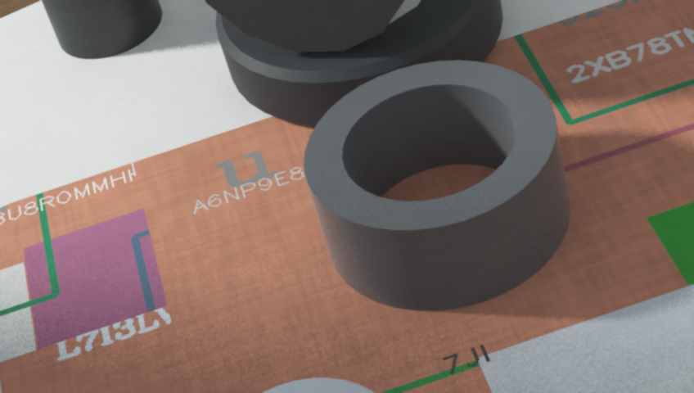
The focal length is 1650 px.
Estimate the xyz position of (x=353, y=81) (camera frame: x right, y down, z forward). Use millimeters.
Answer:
(3, -54, 780)

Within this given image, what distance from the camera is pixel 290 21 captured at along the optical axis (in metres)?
0.778

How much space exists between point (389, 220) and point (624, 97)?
162 millimetres

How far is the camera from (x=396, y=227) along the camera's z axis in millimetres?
671

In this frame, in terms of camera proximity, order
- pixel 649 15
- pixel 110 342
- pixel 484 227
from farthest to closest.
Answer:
pixel 649 15 → pixel 110 342 → pixel 484 227

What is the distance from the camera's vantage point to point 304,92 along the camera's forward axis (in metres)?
0.790

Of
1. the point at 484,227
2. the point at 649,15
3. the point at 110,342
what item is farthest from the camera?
the point at 649,15

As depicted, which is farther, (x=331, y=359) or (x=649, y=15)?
(x=649, y=15)

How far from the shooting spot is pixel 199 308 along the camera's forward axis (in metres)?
0.731

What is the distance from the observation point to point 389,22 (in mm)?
762

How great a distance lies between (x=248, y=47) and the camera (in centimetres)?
81.0

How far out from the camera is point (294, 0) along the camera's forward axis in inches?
30.24

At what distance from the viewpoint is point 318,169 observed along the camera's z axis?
0.709m

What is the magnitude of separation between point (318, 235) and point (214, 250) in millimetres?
49

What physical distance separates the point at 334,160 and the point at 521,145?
8.1 centimetres

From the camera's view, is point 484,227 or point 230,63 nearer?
point 484,227

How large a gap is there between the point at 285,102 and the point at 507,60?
0.113 m

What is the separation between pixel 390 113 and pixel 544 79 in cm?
9.7

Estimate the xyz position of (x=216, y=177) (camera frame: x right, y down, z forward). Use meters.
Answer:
(-0.063, -0.009, 0.796)

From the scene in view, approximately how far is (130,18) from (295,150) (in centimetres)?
14.5

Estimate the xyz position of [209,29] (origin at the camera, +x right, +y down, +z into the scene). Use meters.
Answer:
(-0.074, -0.091, 0.893)

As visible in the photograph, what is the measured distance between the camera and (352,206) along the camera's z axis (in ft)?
2.251
